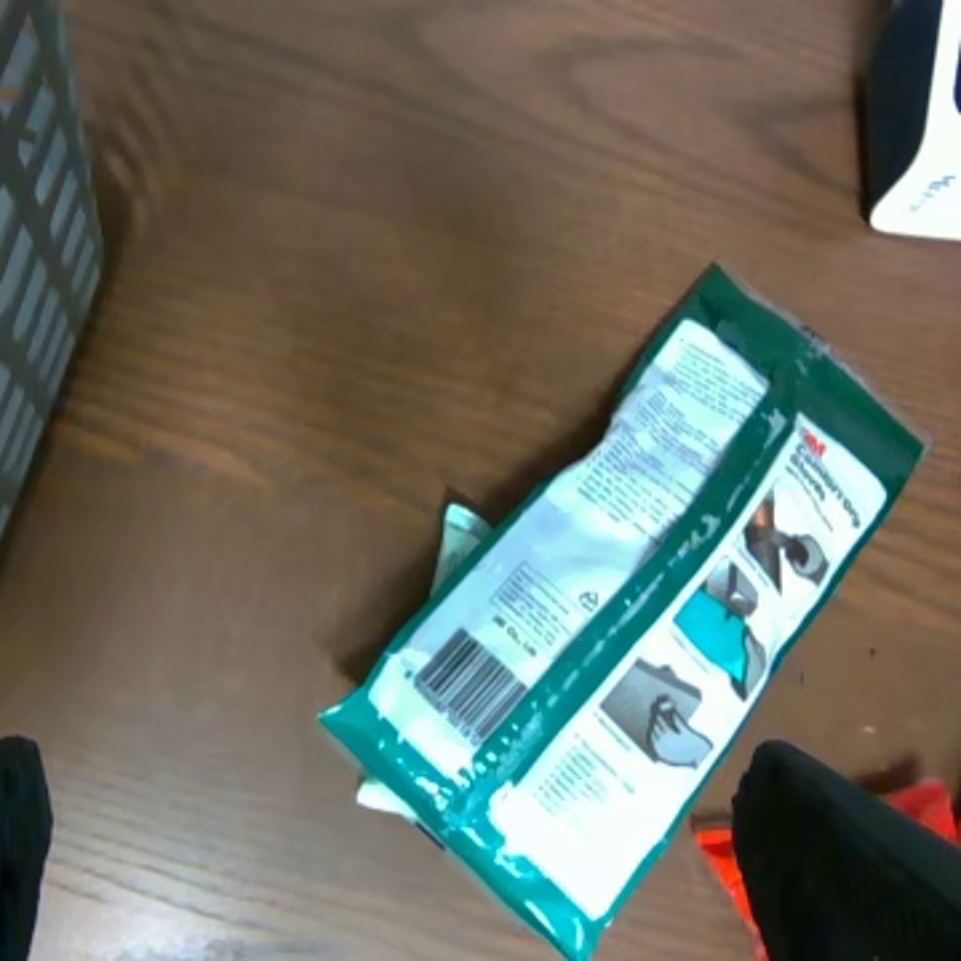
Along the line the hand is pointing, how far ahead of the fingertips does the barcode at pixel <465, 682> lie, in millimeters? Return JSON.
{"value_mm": 199}
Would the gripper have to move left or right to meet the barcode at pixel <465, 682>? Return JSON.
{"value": "right"}
